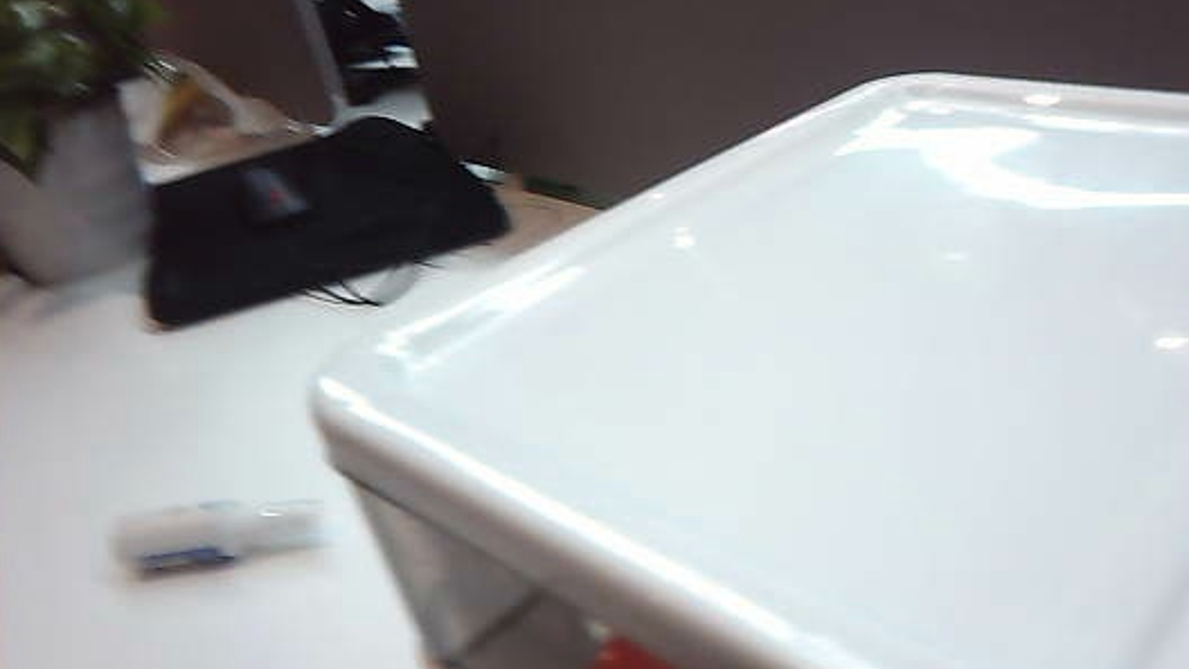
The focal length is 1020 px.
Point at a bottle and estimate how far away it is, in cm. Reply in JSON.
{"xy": [203, 534], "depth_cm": 52.5}
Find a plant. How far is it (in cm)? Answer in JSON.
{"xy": [59, 50], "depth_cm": 80.7}
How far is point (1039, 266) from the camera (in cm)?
15.7
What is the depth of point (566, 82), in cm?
82.6
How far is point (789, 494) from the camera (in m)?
0.116
